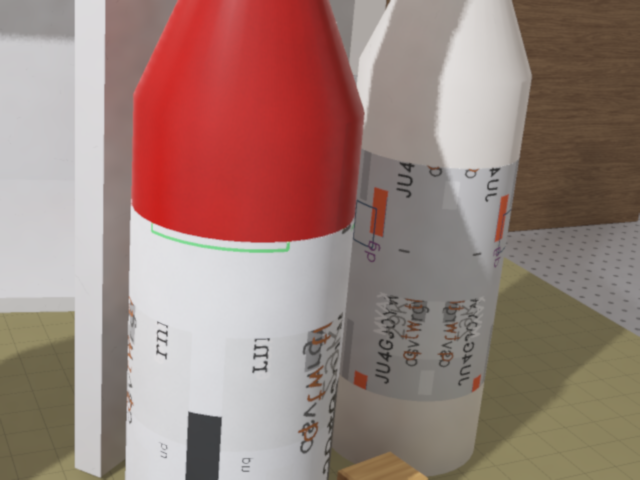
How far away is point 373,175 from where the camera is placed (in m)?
0.418

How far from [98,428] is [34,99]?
44.5 centimetres

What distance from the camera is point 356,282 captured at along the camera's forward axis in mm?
437

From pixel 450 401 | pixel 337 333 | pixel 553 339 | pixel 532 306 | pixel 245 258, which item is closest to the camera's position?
pixel 245 258

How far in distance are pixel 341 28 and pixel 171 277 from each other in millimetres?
286

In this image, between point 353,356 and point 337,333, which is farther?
point 353,356

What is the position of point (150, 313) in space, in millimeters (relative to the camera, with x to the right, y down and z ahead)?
(-55, 24, 315)

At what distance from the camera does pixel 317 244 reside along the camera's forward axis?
30.6 cm

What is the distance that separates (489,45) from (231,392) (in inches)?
7.18

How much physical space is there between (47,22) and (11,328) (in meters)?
0.310

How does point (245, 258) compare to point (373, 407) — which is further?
point (373, 407)

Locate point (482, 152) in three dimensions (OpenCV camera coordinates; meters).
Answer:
(0.068, -0.037, 0.405)

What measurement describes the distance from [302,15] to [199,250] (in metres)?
0.078

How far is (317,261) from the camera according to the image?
1.011 ft

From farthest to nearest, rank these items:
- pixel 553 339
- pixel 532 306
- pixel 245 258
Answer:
pixel 532 306
pixel 553 339
pixel 245 258

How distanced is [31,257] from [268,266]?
39.2 centimetres

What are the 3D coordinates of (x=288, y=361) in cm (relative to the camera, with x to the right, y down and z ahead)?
(-1.0, 3.9, 31.4)

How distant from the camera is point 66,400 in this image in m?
0.493

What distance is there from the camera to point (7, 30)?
2.528ft

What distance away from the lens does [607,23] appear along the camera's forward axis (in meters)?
2.972

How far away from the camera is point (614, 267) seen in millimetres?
2851

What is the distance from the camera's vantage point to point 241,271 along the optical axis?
0.979 feet
